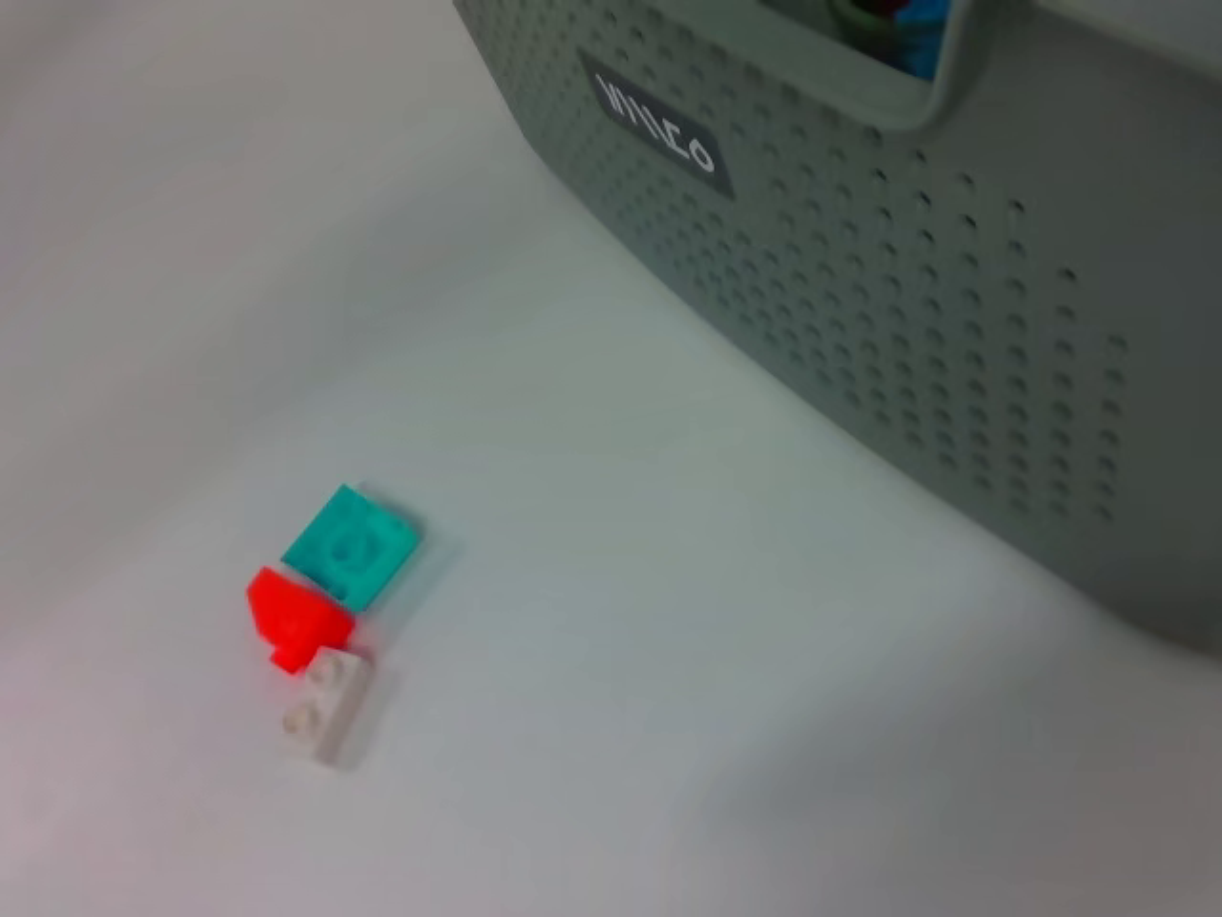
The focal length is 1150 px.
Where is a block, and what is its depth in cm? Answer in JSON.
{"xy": [354, 545], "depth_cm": 36.5}
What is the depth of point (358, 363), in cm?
41.7
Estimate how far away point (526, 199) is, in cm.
43.2
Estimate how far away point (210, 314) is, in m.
0.46
